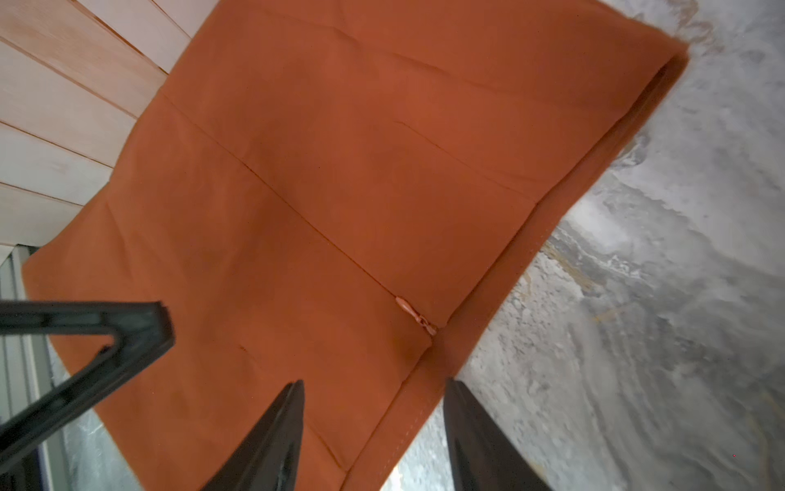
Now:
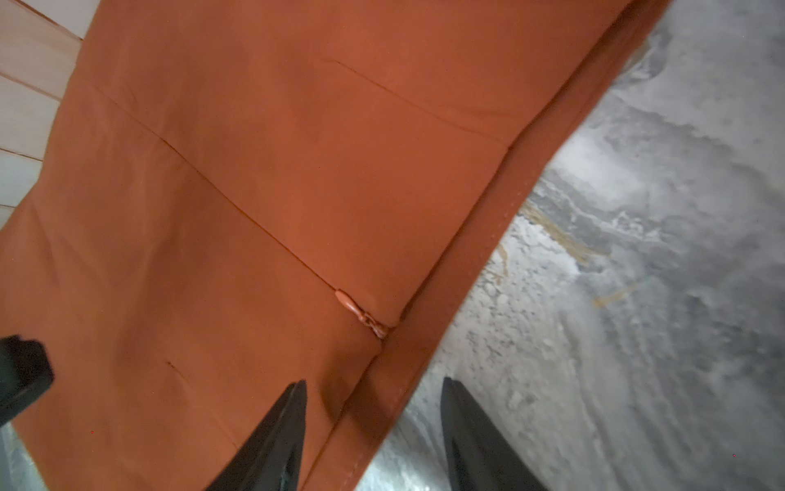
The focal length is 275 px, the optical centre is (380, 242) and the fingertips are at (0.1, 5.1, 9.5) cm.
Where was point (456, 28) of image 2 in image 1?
[500, 115]
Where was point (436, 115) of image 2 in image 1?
[482, 174]
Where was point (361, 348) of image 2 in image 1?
[416, 341]
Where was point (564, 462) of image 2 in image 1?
[569, 434]
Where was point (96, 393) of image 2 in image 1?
[174, 369]
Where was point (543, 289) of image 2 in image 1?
[556, 307]
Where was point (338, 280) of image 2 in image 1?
[398, 289]
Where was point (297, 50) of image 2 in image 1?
[372, 112]
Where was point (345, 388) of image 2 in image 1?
[403, 371]
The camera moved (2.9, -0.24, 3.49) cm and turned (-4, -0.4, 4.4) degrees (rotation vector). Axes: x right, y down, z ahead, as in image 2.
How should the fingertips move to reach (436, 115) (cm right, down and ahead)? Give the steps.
In image 1: (482, 174)
Lens distortion: small
Corrected for the turn = (482, 174) rotated by (4, 0.4, -4.4) degrees = (480, 145)
Parallax in x = 480 - 436 = 44 px
Pixels from centre = 480 - 380 = 100 px
Depth = (focal length * move right - pixels from centre * move ahead) / parallax = (275 * 2.9 - 100 * 3.49) / 44 = (797.5 - 349) / 44 = 448.5 / 44 = 10.2 cm
Right of the camera: about 2.1 cm
Down from the camera: about -4.4 cm
From the fingertips = (right, down, depth) - fingertips = (2.1, -4.4, 10.2) - (0.1, 5.1, 9.5) = (2.0, -9.5, 0.7) cm
Between the fingers? no
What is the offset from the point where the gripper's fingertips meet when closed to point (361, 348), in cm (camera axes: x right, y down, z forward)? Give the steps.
In image 1: (416, 341)
Lens distortion: small
Corrected for the turn = (416, 341) rotated by (4, 0.4, -4.4) degrees = (424, 317)
Parallax in x = 424 - 361 = 63 px
Pixels from centre = 424 - 380 = 44 px
Depth = (focal length * move right - pixels from centre * move ahead) / parallax = (275 * 2.9 - 44 * 3.49) / 63 = (797.5 - 153.56) / 63 = 643.94 / 63 = 10.2 cm
Right of the camera: about -0.7 cm
Down from the camera: about 3.6 cm
From the fingertips = (right, down, depth) - fingertips = (-0.7, 3.6, 10.2) - (0.1, 5.1, 9.5) = (-0.8, -1.5, 0.7) cm
Between the fingers? maybe
